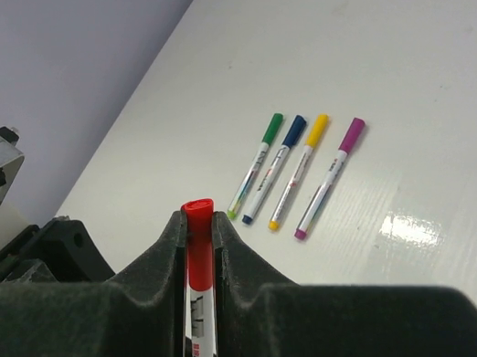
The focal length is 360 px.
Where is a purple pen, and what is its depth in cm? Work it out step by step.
Pixel: (313, 208)
Edge pixels: (298, 238), (360, 119)
Apparent size = √((360 − 298)² + (238 − 119)²) = 134 px
Real size ≈ 13.8 cm
Distance from the camera = focal length × real size / apparent size = 360 × 13.8 / 134 = 37.1 cm
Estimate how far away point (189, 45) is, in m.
0.678
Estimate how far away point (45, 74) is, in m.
0.636
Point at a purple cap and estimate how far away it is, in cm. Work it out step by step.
Pixel: (358, 124)
Edge pixels: (345, 151), (360, 119)
Apparent size = √((360 − 345)² + (151 − 119)²) = 35 px
Real size ≈ 3.8 cm
Distance from the camera = focal length × real size / apparent size = 360 × 3.8 / 35 = 39.1 cm
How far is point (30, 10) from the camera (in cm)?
59.8
